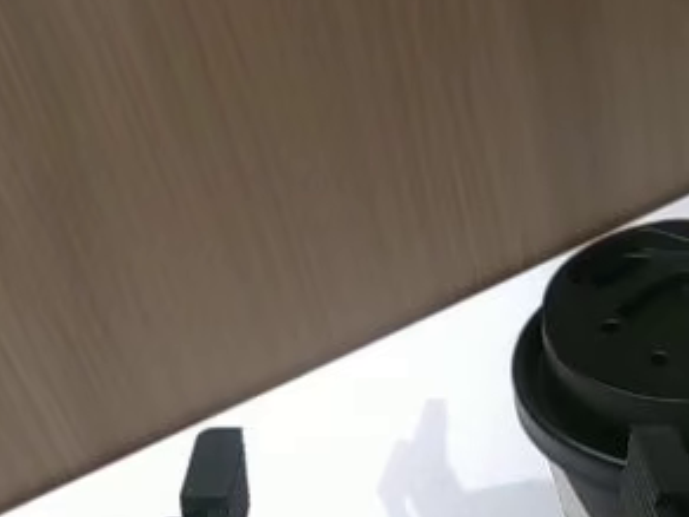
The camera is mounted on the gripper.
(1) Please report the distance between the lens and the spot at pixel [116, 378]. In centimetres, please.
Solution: 39.2
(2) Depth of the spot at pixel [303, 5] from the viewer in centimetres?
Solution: 35.5
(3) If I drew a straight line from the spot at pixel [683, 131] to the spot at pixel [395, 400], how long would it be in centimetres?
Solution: 20.1
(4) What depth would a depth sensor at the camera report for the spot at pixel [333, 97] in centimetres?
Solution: 37.6
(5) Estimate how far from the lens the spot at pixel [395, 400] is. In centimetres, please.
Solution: 40.5
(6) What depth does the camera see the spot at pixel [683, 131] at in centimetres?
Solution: 45.7
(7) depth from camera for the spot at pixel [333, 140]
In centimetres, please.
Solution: 38.4
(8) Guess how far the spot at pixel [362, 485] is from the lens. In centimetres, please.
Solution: 36.8
